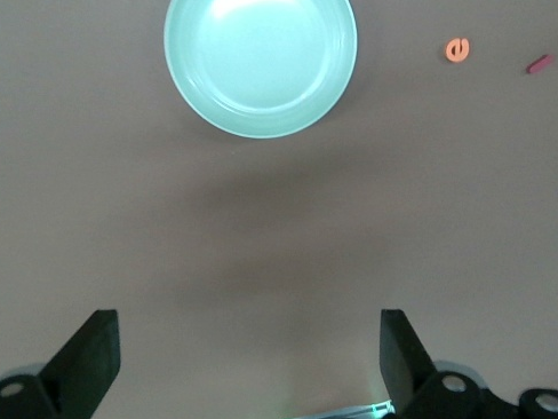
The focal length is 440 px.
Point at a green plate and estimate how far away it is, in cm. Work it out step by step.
Location: (261, 29)
Opposite edges: (165, 40), (356, 40)
Apparent size = 356 - 165 = 191 px
Physical size ≈ 19.6 cm
Depth = focal length * physical size / apparent size = 440 * 19.6 / 191 = 45.2 cm
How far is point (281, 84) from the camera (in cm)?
48.5
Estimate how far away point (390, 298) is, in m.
0.575
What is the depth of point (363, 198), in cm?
53.5
